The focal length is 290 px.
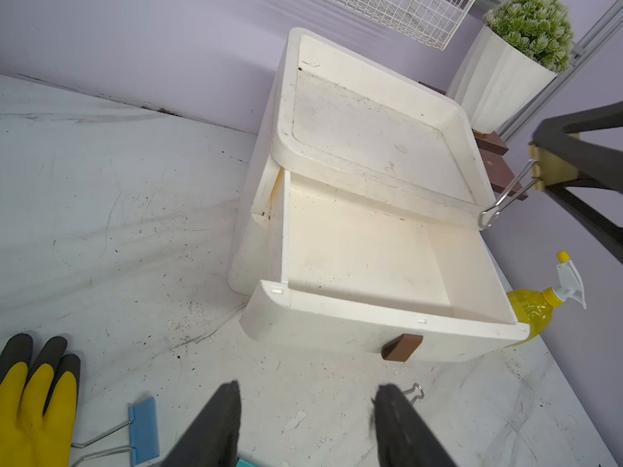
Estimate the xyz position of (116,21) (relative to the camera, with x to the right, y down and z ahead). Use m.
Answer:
(-0.318, -0.325, 0.479)

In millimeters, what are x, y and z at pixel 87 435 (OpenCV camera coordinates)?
(-220, 186, 289)

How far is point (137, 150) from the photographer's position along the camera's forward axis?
515mm

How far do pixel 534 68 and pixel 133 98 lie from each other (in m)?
0.694

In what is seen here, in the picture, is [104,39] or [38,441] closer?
[38,441]

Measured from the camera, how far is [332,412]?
0.389 m

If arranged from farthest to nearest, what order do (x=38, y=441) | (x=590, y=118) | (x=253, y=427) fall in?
(x=253, y=427) → (x=38, y=441) → (x=590, y=118)

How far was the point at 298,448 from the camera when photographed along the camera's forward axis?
1.152 ft

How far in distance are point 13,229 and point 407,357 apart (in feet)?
1.588

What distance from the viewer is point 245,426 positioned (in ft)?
1.126

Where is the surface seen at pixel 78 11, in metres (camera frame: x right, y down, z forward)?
(-0.368, -0.329, 0.463)

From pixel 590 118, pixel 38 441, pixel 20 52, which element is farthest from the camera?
pixel 20 52

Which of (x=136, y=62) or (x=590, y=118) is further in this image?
(x=136, y=62)

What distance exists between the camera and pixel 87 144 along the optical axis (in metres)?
0.482

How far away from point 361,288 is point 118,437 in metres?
0.284

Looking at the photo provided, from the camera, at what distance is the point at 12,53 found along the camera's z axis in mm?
488

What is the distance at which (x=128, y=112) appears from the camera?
0.559m

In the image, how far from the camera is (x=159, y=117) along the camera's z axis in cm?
58.4

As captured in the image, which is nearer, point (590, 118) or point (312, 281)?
point (590, 118)

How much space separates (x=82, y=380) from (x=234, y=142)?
46.2 cm

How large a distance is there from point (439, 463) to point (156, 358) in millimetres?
367

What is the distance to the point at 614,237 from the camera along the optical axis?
7.54 inches

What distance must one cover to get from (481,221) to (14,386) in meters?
0.493
